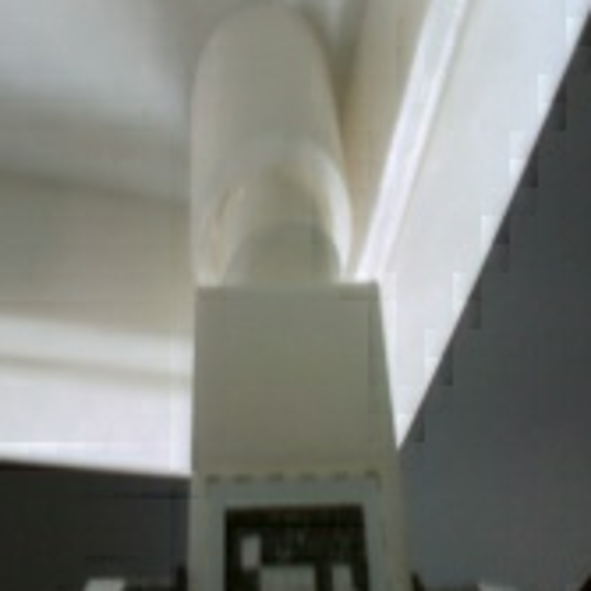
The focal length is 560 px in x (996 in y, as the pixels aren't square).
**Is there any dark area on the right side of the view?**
Yes, the right side has a large dark grey area.

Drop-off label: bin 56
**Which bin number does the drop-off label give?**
The label gives bin 56.

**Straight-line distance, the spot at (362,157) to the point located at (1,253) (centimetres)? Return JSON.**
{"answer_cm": 8.1}

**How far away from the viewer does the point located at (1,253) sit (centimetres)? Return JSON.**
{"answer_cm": 12.1}

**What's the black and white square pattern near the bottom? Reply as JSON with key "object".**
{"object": "fiducial marker"}

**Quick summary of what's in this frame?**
A blurry close-up of a pale part with a rounded upper section and a blocky lower section, set against white surfaces with dark areas at the lower left and right.

